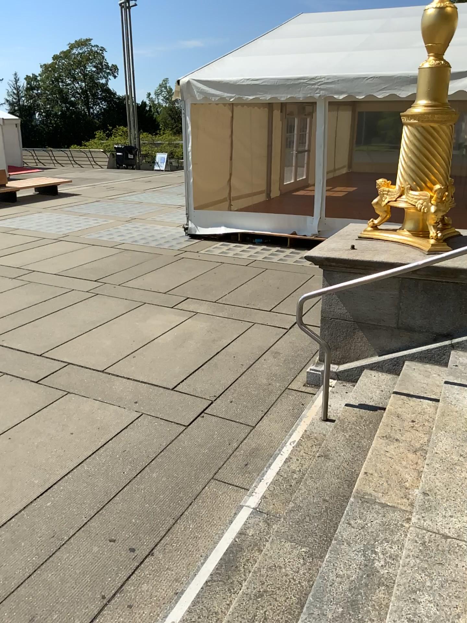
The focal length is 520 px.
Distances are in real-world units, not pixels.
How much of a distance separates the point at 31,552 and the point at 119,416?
1.34 m

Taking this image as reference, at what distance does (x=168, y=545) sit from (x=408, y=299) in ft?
7.88

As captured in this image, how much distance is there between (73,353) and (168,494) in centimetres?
220

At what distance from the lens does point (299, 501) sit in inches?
107

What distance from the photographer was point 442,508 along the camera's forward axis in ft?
7.12

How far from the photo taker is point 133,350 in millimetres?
4906

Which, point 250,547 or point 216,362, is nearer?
point 250,547

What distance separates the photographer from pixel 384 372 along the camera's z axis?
3.99 metres

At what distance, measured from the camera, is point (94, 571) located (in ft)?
8.41

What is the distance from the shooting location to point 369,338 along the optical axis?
13.4 ft

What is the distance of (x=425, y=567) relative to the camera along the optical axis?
1.92m

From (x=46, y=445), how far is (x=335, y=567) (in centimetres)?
225

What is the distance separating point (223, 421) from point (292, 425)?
0.51 meters

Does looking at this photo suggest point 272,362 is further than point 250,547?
Yes

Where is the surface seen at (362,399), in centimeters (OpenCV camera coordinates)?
(93, 67, 369)

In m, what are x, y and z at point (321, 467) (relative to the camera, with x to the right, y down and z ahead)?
(0.50, 0.91, 2.91)

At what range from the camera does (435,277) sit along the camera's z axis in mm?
3732

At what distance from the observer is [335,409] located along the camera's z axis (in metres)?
3.72

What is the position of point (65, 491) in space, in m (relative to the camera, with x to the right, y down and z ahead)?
(-1.01, 1.13, 3.12)

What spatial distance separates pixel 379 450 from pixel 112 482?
1626mm
